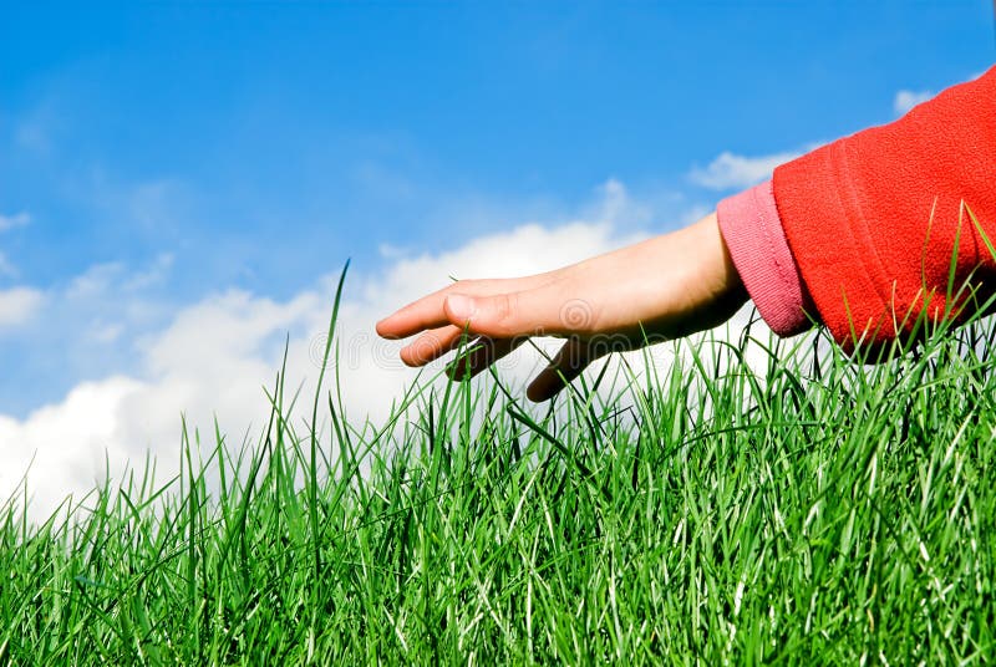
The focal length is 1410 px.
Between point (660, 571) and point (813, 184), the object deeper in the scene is point (813, 184).
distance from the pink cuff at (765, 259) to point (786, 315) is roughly three centimetres
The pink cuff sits sixty-six centimetres from the camera.
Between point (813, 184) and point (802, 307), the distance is six centimetres.
